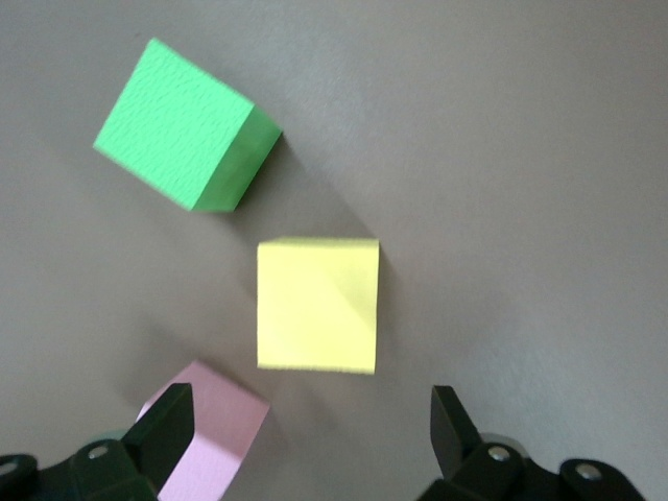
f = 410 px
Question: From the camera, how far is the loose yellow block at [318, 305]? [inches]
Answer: From the viewpoint of this photo, the loose yellow block at [318, 305] is 8 inches away.

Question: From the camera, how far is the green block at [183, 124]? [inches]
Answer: From the viewpoint of this photo, the green block at [183, 124] is 8 inches away.

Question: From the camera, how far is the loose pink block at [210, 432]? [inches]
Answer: From the viewpoint of this photo, the loose pink block at [210, 432] is 9 inches away.

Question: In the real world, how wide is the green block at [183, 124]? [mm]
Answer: Width-wise, the green block at [183, 124] comes in at 81 millimetres.

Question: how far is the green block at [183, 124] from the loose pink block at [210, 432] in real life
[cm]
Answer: Taking depth into account, the loose pink block at [210, 432] and the green block at [183, 124] are 16 centimetres apart.

